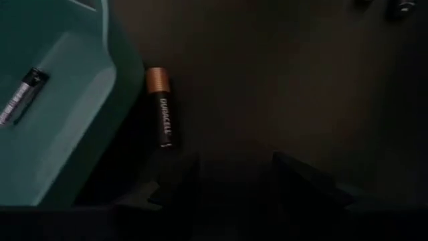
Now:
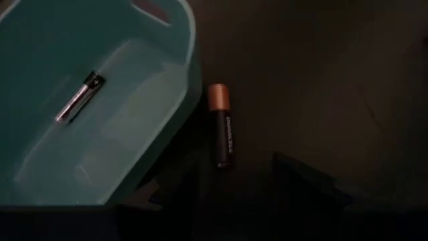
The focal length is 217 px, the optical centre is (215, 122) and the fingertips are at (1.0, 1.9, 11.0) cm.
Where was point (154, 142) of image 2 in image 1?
[89, 127]
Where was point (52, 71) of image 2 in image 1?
out of view
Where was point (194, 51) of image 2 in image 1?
[111, 27]
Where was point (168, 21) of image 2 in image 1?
[93, 6]
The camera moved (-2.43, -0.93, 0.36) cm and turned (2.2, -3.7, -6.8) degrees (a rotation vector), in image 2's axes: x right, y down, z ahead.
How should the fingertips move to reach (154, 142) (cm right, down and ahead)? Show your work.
Match in image 1: (89, 127)
Lens distortion: small
With the camera's turn undone = (89, 127) rotated by (-2.2, 3.7, 6.8) degrees = (107, 121)
Disparity in x = 107 - 154 = -47 px
Pixels from centre = 107 - 215 = -108 px
Depth = (focal length * move right - pixels from centre * move ahead) / disparity = (217 * (-2.43) - (-108) * 0.36) / (-47) = (-527.31 - (-38.88)) / (-47) = -488.43 / (-47) = 10.4 cm
Right of the camera = (x - centre x) * depth / focal length = (154 - 215) * 10.4 / 217 = -2.9 cm
Down from the camera = (y - centre y) * depth / focal length = (142 - 122) * 10.4 / 217 = 1.0 cm
From the fingertips = (right, down, depth) - fingertips = (-2.9, 1.0, 10.4) - (1.0, 1.9, 11.0) = (-3.9, -0.9, -0.6) cm
Would closing now pinch that exact spot? maybe
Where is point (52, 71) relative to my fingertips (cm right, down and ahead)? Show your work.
Match in image 1: out of view, so can't triangulate
Depth by eye: about 14.5 cm
Right of the camera = (x - centre x) * depth / focal length = (52 - 215) * 14.5 / 217 = -10.9 cm
Down from the camera = (y - centre y) * depth / focal length = (71 - 122) * 14.5 / 217 = -3.4 cm
From the fingertips = (right, down, depth) - fingertips = (-10.9, -3.4, 14.5) - (1.0, 1.9, 11.0) = (-11.9, -5.3, 3.5) cm
Would closing now pinch that exact spot? no
